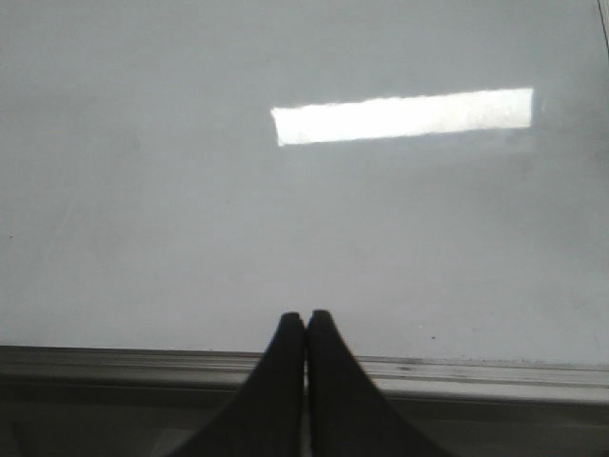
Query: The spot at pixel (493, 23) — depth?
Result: About 30.5 centimeters
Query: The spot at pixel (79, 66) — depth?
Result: About 34.5 centimeters
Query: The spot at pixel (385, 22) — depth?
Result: About 31.7 centimeters
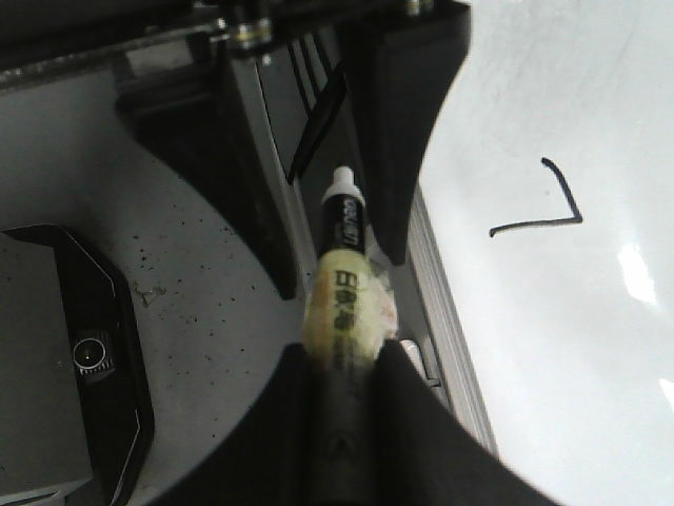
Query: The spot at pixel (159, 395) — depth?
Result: About 100.3 centimeters
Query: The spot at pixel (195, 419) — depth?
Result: About 100.6 centimeters
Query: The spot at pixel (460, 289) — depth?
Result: About 30.6 centimeters
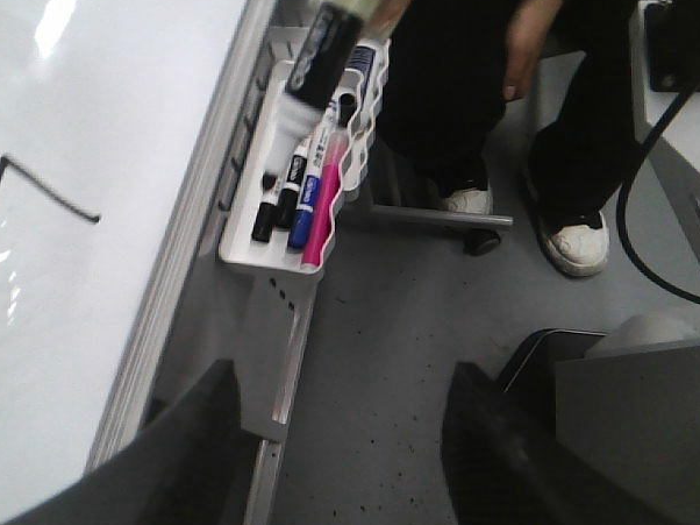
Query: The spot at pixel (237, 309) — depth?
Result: About 50.9 centimeters
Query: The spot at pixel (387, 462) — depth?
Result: About 102.2 centimeters
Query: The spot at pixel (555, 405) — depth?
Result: About 85.5 centimeters
